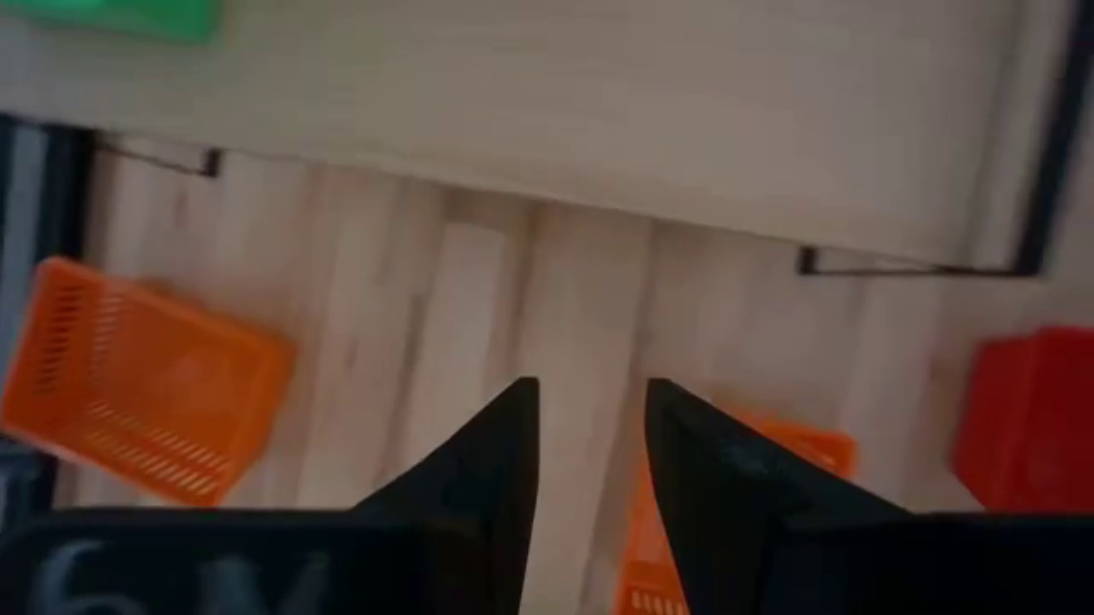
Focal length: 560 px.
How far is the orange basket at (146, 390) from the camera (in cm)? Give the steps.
True size: about 11.0 cm
Opposite edges: (108, 470), (172, 299)
Size in pixels = sqrt((172 - 108)^2 + (470 - 299)^2) = 183 px
Distance = focal length * true size / size in pixels = 560 * 11.0 / 183 = 33.7 cm
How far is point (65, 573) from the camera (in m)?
0.034
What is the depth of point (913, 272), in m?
0.211
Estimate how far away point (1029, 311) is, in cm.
34.6
